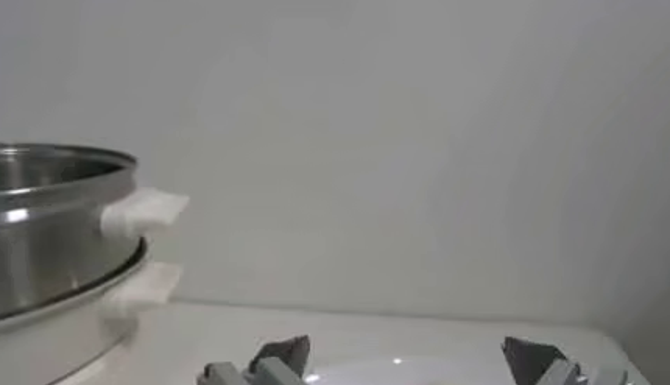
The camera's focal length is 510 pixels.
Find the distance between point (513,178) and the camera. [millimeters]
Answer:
579
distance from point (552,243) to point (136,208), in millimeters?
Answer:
453
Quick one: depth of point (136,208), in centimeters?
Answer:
39.7
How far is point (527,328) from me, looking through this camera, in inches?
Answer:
24.3
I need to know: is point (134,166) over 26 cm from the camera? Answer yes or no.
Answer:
Yes
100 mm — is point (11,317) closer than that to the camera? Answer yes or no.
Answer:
No
